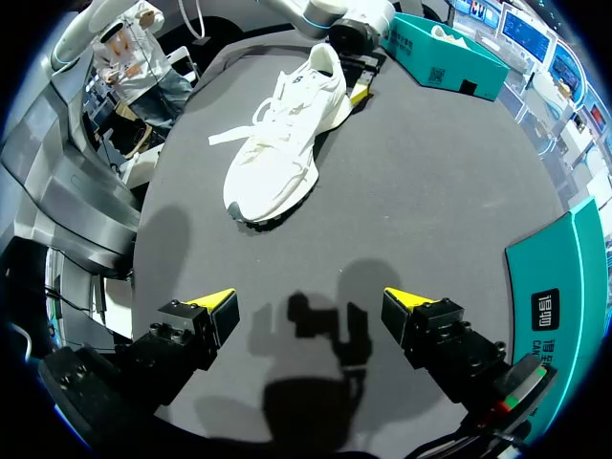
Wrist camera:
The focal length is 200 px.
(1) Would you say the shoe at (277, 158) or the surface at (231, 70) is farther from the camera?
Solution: surface at (231, 70)
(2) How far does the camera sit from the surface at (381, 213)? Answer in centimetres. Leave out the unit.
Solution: 24.5
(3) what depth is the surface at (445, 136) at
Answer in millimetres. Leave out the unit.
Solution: 286
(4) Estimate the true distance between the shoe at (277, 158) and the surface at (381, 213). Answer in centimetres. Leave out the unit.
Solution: 14.4
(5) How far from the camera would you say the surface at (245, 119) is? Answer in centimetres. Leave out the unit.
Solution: 34.6
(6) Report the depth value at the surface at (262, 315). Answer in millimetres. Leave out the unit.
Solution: 212
